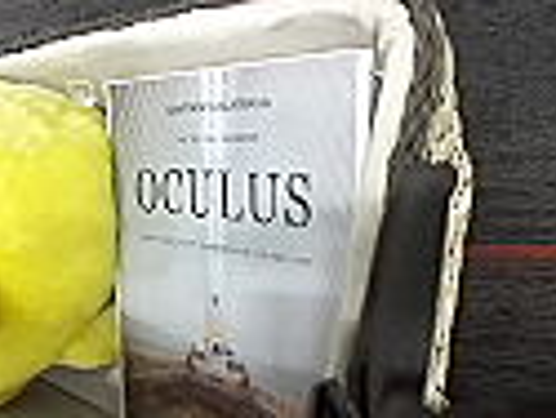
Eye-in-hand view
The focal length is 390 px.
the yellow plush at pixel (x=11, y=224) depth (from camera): 21.3 cm
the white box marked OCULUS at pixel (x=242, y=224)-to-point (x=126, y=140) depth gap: 4.1 cm
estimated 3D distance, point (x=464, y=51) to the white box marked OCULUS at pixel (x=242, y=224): 23.8 cm
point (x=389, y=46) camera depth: 14.6 cm
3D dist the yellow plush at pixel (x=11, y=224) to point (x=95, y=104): 9.7 cm
